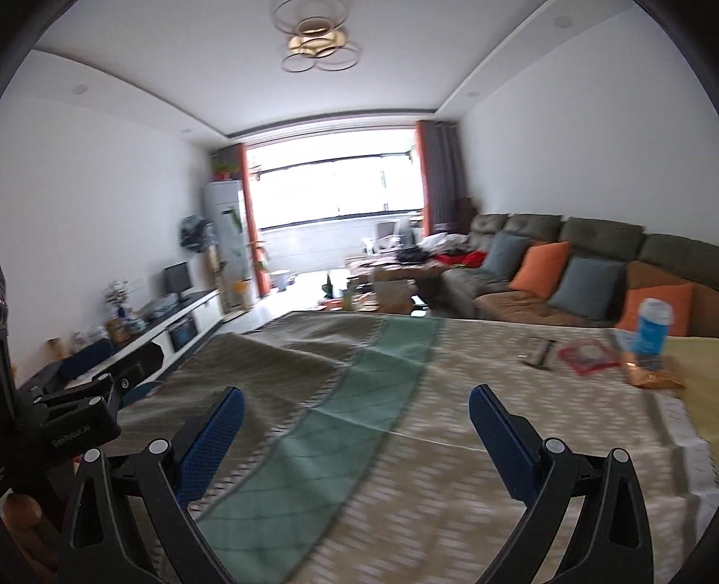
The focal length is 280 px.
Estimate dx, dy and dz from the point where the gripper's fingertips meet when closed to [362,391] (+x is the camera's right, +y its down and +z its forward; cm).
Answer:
(0.6, 5.0, 15.5)

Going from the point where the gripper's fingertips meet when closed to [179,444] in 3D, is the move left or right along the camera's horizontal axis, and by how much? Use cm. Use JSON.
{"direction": "left", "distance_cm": 5.3}

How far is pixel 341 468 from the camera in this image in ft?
0.605

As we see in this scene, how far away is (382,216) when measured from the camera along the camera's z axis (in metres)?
4.777

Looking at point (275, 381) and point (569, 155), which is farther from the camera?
point (569, 155)

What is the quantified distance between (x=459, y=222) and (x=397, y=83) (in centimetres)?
187.1

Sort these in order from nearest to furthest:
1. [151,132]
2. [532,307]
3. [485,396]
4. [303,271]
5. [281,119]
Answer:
1. [485,396]
2. [532,307]
3. [151,132]
4. [281,119]
5. [303,271]

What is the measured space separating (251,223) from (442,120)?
3023 millimetres

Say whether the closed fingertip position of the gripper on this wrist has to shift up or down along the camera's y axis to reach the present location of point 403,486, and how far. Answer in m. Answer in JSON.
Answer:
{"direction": "down", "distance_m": 0.087}

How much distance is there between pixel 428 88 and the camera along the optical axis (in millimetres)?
2208

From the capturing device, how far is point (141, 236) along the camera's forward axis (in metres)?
1.861

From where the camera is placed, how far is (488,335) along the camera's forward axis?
34.8cm

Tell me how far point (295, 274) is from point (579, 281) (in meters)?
4.384

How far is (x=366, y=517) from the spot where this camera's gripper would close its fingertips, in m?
0.098

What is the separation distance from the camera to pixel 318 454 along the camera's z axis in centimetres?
19.9

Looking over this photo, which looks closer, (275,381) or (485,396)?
(485,396)

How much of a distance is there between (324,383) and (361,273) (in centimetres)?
202.7

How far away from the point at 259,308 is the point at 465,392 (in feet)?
10.698

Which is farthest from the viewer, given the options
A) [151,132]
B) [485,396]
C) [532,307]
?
[151,132]

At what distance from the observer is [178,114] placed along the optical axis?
1.765 meters

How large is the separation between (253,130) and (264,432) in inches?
149.09

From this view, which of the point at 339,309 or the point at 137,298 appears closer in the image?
the point at 339,309

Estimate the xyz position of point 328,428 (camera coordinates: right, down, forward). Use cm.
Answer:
(-2.4, 10.5, 22.6)

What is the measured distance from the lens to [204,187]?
2926 mm

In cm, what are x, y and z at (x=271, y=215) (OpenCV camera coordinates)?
(-152.9, -171.3, 470.0)

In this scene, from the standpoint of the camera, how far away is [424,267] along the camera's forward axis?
8.031 ft

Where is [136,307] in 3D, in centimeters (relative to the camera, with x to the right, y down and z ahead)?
(-181.9, -1.6, 177.4)
